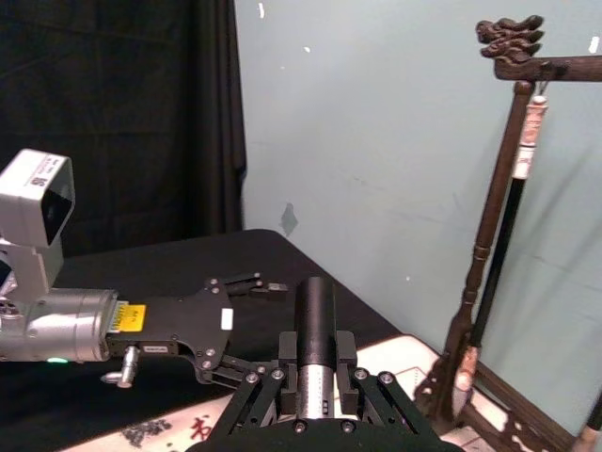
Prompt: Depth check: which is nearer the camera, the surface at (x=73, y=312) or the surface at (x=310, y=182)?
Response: surface at (x=73, y=312)

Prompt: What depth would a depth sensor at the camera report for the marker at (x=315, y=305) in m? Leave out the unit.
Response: 0.170

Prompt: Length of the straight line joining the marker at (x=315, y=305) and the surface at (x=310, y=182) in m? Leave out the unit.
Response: 0.526

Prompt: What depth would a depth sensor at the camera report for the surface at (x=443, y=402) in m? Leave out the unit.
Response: 0.337

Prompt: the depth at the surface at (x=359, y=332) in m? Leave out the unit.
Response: 0.507

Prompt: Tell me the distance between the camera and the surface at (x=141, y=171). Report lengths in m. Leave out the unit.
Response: 0.888

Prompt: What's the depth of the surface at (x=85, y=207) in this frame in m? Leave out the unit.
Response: 0.836

